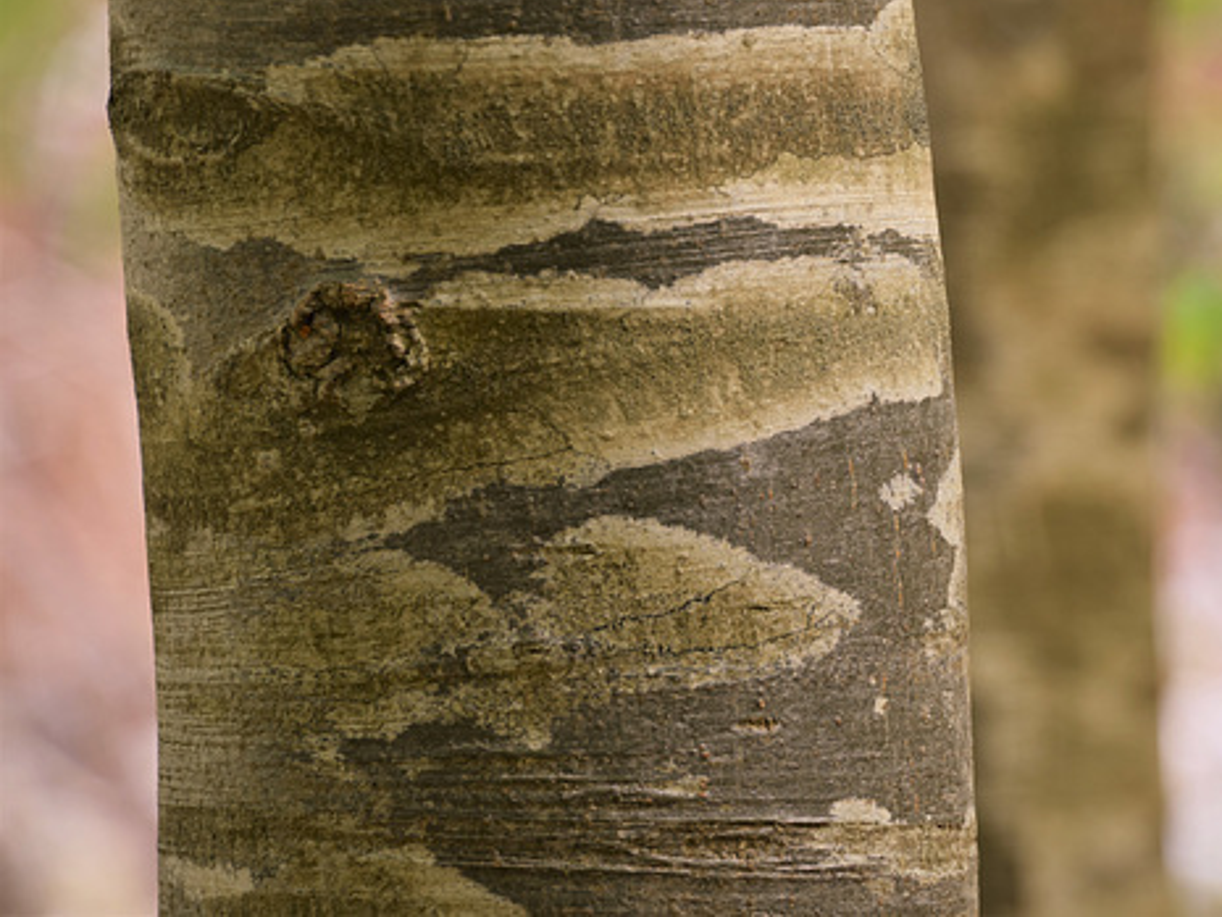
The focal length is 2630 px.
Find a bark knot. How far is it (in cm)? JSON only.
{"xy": [353, 345], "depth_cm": 54.6}
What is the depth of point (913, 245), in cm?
58.6
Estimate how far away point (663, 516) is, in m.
0.551
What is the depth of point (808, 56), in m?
0.564
